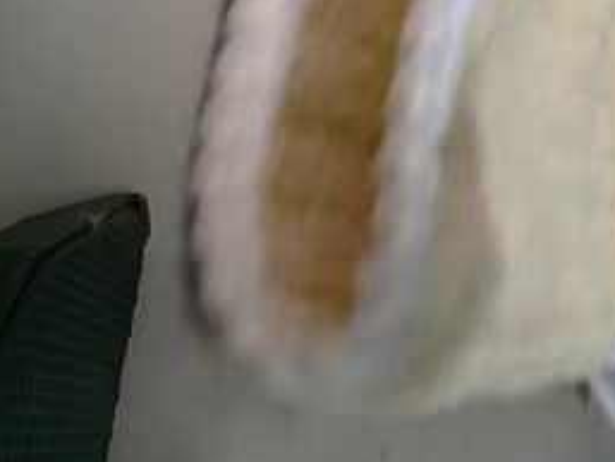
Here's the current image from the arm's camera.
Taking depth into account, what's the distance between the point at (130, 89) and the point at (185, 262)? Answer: 2.0 centimeters
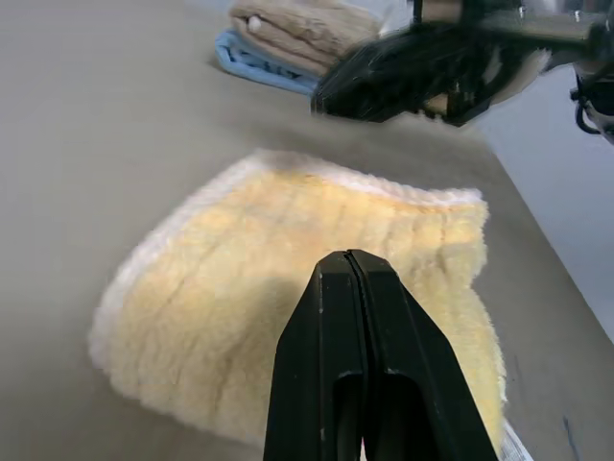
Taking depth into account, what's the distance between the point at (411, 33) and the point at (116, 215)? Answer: 16.1 centimeters
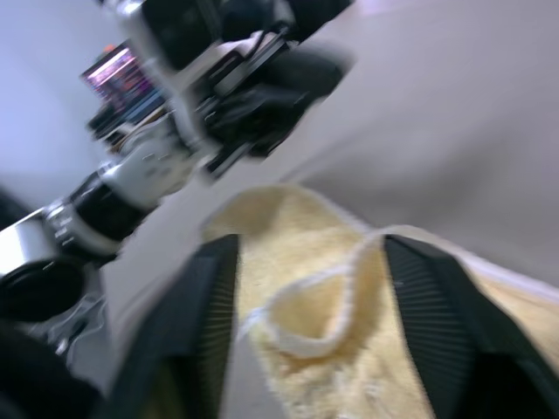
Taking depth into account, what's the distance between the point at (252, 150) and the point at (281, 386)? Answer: 14.2 centimeters
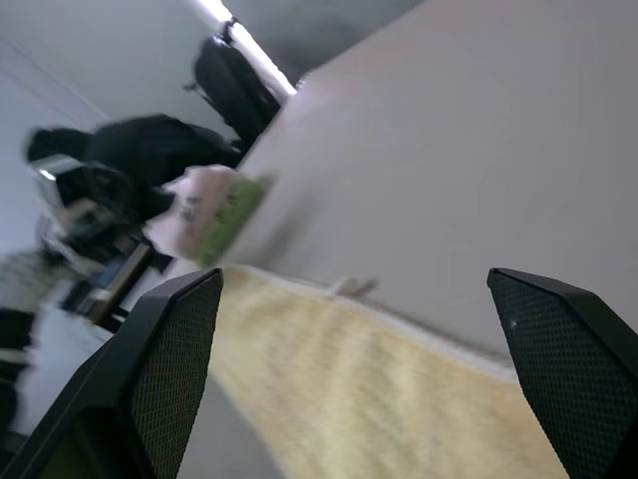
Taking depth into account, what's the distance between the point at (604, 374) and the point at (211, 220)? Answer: 52.6 centimeters
